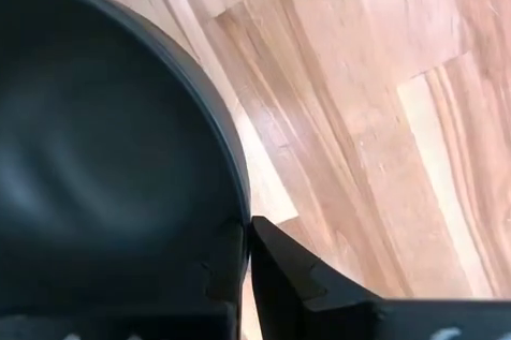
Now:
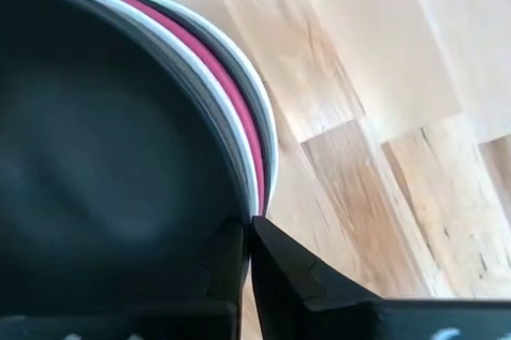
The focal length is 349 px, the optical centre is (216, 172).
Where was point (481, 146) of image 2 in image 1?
out of view
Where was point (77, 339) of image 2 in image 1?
on the gripper
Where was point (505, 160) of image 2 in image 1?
out of view
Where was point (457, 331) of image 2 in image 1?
on the gripper
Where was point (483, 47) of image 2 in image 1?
out of view
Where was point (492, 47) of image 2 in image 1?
out of view
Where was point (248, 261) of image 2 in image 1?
on the gripper
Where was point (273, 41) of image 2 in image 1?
out of view
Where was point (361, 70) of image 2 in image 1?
out of view
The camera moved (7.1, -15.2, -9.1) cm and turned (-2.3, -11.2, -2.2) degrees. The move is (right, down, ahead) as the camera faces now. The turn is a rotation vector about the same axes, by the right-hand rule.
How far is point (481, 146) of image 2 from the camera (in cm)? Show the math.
Same point in image 1: out of view, so can't triangulate
Depth: about 19.5 cm
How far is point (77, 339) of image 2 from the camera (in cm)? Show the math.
Same point in image 1: it moves with the camera, so can't triangulate
Depth: about 3.5 cm
